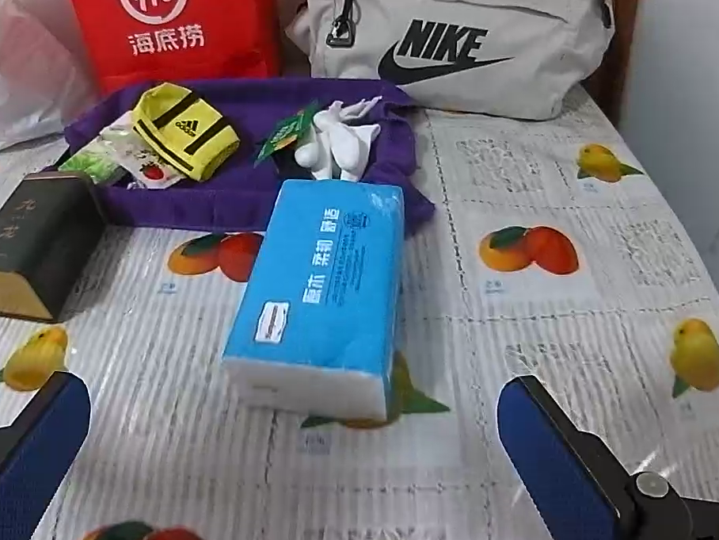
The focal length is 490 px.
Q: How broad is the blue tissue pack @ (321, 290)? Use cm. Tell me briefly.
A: The span of the blue tissue pack @ (321, 290) from edge to edge is 9.0 centimeters.
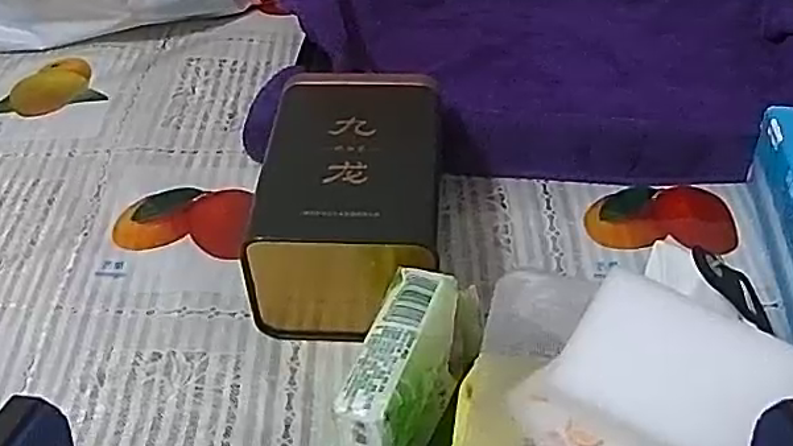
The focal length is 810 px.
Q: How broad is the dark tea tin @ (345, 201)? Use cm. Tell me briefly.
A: The span of the dark tea tin @ (345, 201) from edge to edge is 7.8 centimeters.
